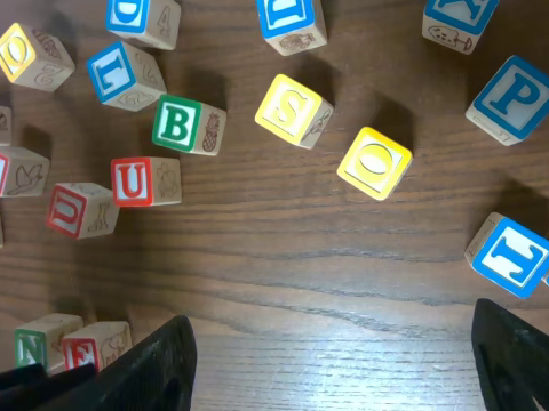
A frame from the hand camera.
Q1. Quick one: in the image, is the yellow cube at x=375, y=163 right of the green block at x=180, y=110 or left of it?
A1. right

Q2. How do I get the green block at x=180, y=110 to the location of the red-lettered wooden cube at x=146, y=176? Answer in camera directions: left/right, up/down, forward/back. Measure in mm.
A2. 24 mm left; 39 mm down; 8 mm forward

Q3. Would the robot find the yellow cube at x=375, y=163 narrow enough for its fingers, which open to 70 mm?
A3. yes

